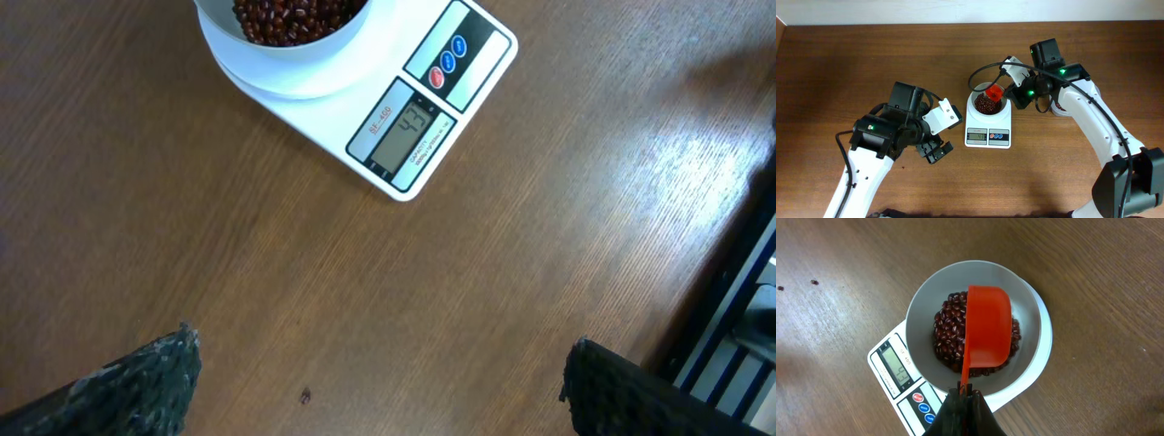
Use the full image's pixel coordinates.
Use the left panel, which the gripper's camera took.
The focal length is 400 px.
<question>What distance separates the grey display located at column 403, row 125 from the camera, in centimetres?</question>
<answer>Its depth is about 29.0 centimetres.</answer>
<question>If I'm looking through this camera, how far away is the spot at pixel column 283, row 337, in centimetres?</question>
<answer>The depth is 30.4 centimetres.</answer>
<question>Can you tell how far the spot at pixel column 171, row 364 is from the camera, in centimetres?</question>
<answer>It's 8.3 centimetres away.</answer>
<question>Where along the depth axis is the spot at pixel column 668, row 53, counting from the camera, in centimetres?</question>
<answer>30.8 centimetres or so.</answer>
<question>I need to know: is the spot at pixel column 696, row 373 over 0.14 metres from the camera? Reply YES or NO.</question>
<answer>YES.</answer>
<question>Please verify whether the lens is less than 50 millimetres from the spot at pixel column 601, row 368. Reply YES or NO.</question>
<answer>NO.</answer>
